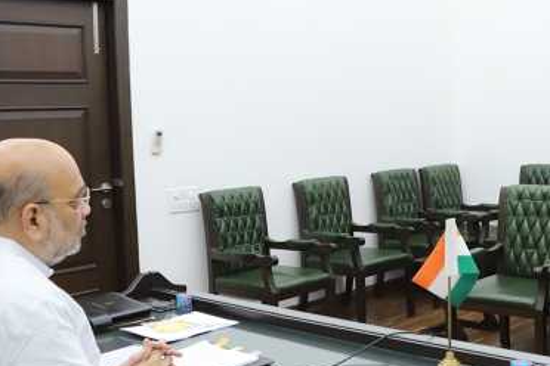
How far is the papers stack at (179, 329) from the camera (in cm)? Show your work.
Opposite edges: (122, 329), (236, 321)
Real size ≈ 33.6 cm
Apparent size = sqrt((236 - 122)^2 + (329 - 321)^2) = 114 px
Focal length ≈ 850 px
Depth = focal length * real size / apparent size = 850 * 33.6 / 114 = 250.5 cm
